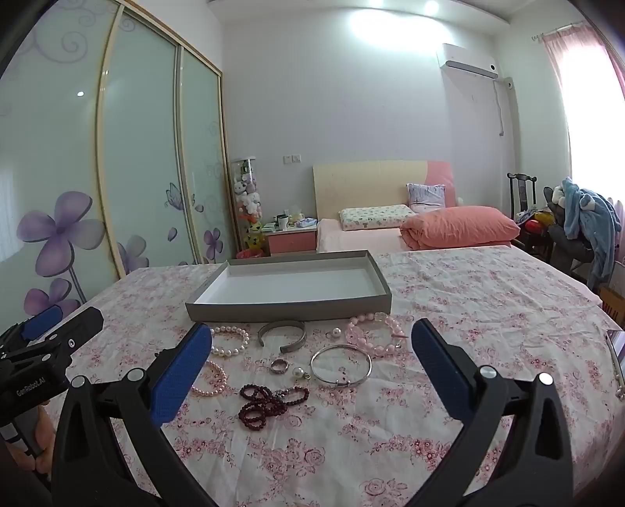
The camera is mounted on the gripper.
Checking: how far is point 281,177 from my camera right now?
approx. 2.30m
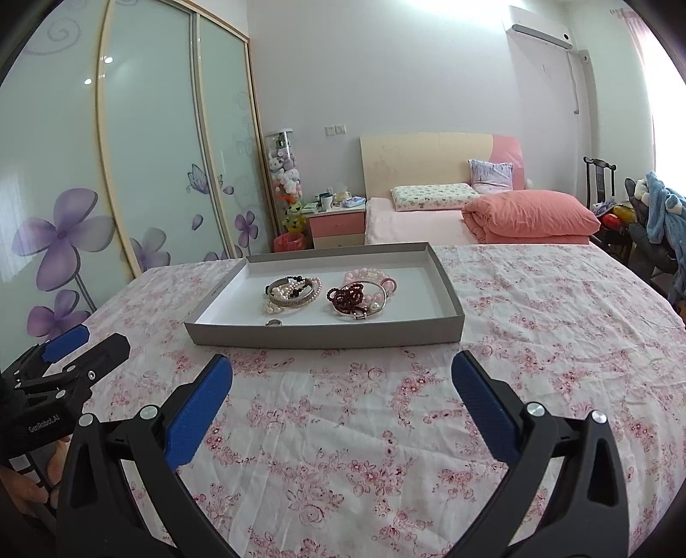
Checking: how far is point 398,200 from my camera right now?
approx. 1.76m
